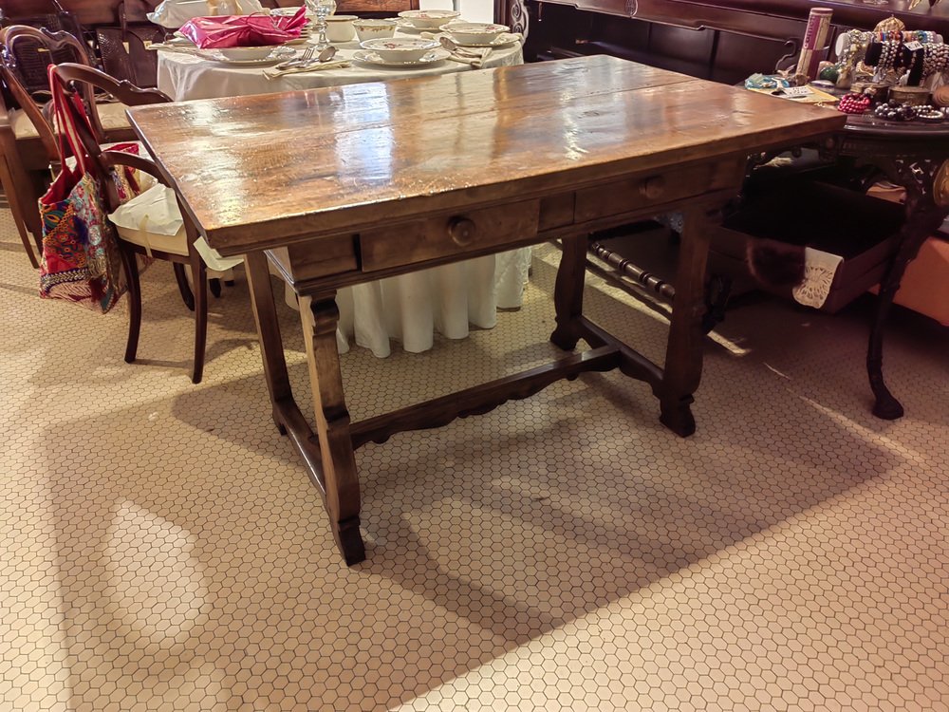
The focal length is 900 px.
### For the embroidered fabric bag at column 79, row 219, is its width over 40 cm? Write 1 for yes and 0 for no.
0

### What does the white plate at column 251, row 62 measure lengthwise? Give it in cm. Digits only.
29

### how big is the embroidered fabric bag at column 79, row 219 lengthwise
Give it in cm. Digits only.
74

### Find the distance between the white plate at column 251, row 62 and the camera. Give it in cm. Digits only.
268

